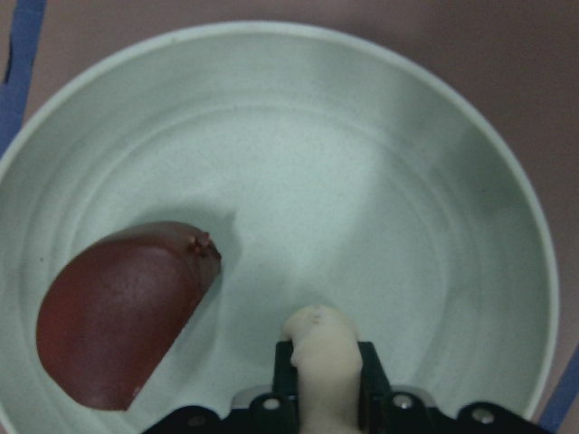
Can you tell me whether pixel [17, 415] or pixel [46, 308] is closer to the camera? pixel [46, 308]
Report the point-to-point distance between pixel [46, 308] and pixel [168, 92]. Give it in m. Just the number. 0.077
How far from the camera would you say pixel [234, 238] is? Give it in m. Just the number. 0.158
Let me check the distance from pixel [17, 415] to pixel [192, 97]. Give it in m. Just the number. 0.131
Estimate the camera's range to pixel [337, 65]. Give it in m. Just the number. 0.129
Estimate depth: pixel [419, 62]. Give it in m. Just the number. 0.147
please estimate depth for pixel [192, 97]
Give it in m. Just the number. 0.140
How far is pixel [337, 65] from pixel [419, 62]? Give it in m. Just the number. 0.036
